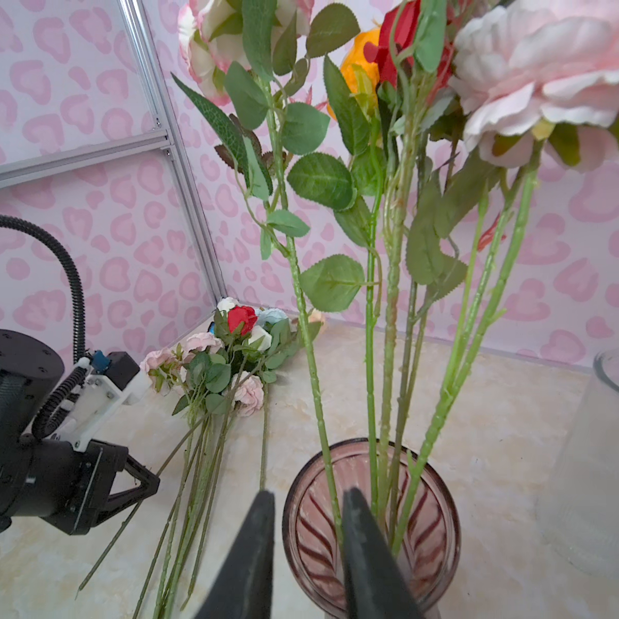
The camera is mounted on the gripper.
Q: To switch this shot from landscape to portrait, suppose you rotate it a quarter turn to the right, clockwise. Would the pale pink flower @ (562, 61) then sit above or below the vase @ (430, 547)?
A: below
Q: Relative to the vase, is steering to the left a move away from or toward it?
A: away from
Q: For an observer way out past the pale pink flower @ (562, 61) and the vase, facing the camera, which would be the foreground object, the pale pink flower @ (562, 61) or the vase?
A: the vase
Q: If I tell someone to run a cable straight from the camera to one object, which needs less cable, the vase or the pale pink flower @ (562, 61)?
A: the pale pink flower
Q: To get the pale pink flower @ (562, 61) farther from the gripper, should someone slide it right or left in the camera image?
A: right
